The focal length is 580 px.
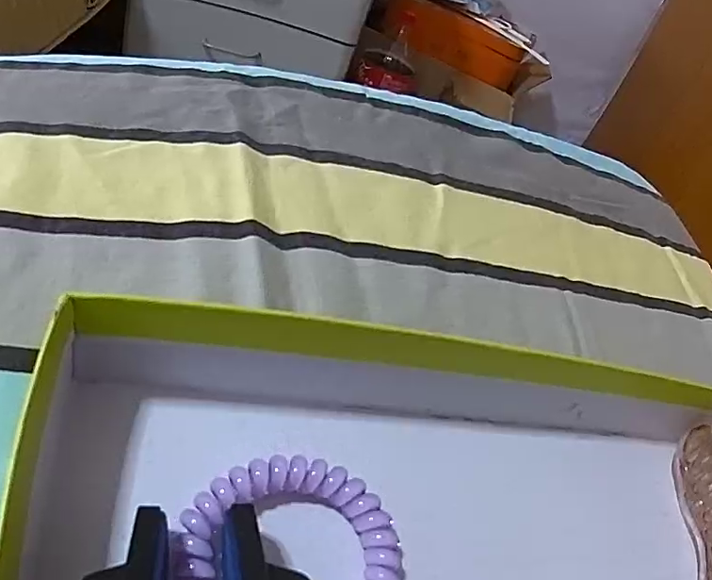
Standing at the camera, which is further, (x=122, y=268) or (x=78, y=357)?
(x=122, y=268)

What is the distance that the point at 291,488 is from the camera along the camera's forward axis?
134mm

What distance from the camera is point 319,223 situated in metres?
0.208

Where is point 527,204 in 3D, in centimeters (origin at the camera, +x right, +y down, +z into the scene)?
(8.7, -4.4, 28.0)

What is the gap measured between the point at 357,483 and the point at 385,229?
108 mm

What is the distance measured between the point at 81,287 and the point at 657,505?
21.4 centimetres

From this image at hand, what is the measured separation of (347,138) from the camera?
9.97 inches

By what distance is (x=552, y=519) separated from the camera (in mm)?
163

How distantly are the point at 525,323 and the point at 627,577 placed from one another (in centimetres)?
10.1

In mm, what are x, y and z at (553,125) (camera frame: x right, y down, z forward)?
(525, -422, 1398)

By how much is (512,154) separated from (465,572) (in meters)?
0.230

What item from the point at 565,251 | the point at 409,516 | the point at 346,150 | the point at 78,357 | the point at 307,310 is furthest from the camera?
the point at 565,251

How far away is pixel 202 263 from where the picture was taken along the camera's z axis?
0.175 metres

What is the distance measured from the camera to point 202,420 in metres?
0.139

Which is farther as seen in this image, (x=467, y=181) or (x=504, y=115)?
(x=504, y=115)

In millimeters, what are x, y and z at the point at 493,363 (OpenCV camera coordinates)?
(38, 19, 156)

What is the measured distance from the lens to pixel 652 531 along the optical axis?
17.9 centimetres

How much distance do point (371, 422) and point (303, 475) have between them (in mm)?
30

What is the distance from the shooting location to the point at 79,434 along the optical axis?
0.122m

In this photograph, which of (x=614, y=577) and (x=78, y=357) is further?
(x=614, y=577)

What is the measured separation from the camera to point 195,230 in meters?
0.183

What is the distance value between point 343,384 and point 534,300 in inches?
4.53

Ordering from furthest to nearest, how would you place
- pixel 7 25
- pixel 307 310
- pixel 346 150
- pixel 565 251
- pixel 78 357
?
pixel 7 25
pixel 565 251
pixel 346 150
pixel 307 310
pixel 78 357
